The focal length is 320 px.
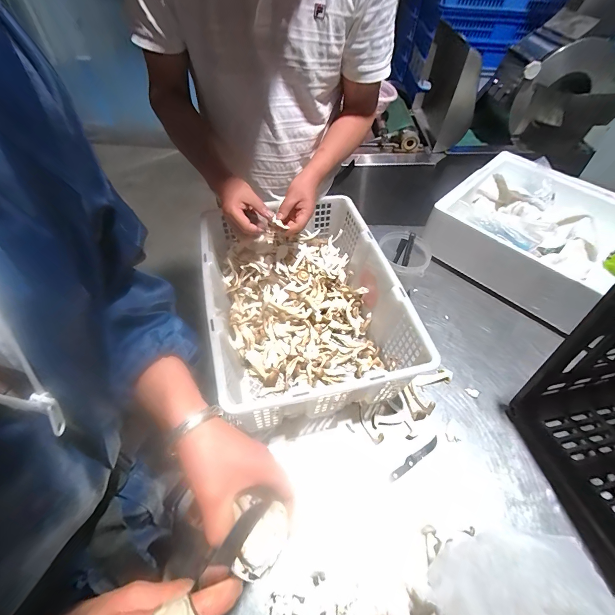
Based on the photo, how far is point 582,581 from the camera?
1.438 ft

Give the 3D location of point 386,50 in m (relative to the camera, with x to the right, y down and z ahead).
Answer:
(0.174, -0.569, 0.718)

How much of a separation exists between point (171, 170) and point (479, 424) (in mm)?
2015

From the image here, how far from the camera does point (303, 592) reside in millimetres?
459

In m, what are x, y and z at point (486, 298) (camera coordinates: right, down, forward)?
(0.483, -0.025, 0.875)

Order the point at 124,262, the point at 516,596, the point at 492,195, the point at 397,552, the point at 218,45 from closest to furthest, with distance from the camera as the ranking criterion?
the point at 124,262, the point at 516,596, the point at 397,552, the point at 218,45, the point at 492,195

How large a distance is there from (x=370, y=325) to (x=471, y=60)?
163.0cm

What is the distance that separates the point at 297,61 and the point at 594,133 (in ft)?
5.773

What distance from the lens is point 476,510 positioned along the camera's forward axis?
54.3 centimetres

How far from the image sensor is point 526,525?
0.546m

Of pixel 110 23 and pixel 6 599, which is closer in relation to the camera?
pixel 6 599

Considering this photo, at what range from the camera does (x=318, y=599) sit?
459 millimetres

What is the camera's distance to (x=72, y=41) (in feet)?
2.062

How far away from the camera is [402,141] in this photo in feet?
4.537

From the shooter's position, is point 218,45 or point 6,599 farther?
point 218,45

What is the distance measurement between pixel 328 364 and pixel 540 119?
6.071 ft

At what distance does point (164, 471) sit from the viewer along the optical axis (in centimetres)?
41.0

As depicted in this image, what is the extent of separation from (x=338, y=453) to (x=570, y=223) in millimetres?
930

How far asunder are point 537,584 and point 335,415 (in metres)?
0.357

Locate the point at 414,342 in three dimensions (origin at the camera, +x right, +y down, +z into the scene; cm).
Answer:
(19.3, 6.4, 58.2)

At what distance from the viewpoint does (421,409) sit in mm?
642

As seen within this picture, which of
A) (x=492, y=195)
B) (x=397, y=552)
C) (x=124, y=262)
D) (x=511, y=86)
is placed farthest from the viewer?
(x=511, y=86)

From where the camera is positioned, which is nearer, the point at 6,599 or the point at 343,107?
the point at 6,599
